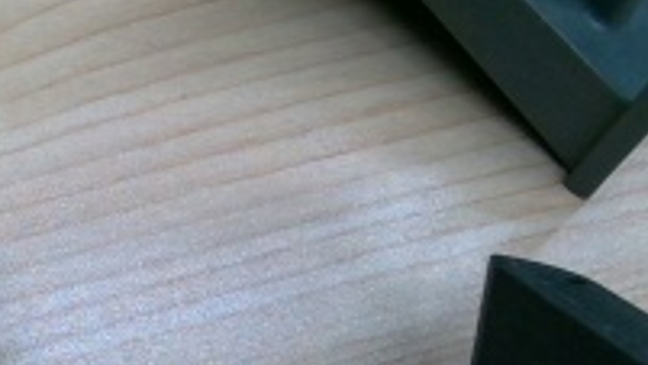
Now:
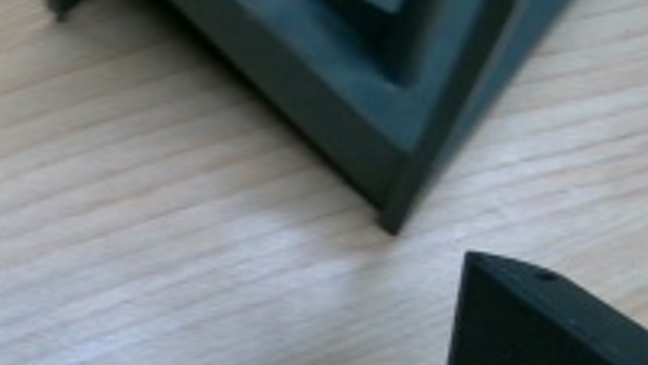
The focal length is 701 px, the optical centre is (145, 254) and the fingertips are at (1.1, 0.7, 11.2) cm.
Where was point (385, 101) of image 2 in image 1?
[594, 41]
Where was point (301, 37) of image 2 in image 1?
out of view
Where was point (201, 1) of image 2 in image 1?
out of view
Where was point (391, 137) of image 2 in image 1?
[606, 80]
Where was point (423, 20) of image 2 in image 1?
out of view
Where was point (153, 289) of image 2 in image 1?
[310, 238]
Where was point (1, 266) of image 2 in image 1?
[139, 203]
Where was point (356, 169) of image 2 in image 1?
[546, 120]
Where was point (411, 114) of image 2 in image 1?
[622, 58]
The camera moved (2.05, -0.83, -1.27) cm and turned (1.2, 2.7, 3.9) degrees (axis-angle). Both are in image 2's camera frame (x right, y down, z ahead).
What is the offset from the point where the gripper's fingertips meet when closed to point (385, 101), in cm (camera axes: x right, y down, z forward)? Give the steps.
Match in image 1: (594, 41)
Lens distortion: small
Without the rotation = (594, 41) rotated by (-1.2, -2.7, -3.9) degrees = (532, 35)
Parallax in x = 532 - 385 = 147 px
Pixels from centre = 532 - 145 = 387 px
Depth = (focal length × move right - pixels from centre × move ahead) / parallax = (701 × 2.05 - 387 × (-1.27)) / 147 = (1437.05 - (-491.49)) / 147 = 1928.54 / 147 = 13.1 cm
Right of the camera = (x - centre x) × depth / focal length = (385 - 145) × 13.1 / 701 = 4.5 cm
Down from the camera = (y - centre y) × depth / focal length = (101 - 254) × 13.1 / 701 = -2.9 cm
From the fingertips = (right, down, depth) - fingertips = (4.5, -2.9, 13.1) - (1.1, 0.7, 11.2) = (3.4, -3.6, 1.9) cm
Between the fingers? no
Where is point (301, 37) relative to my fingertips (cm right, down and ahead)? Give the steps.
Match in image 1: out of view, so can't triangulate
Estimated depth ≈ 12.6 cm
Right of the camera = (x - centre x) × depth / focal length = (301 - 145) × 12.6 / 701 = 2.8 cm
Down from the camera = (y - centre y) × depth / focal length = (37 - 254) × 12.6 / 701 = -3.9 cm
From the fingertips = (right, down, depth) - fingertips = (2.8, -3.9, 12.6) - (1.1, 0.7, 11.2) = (1.7, -4.6, 1.4) cm
Between the fingers? no
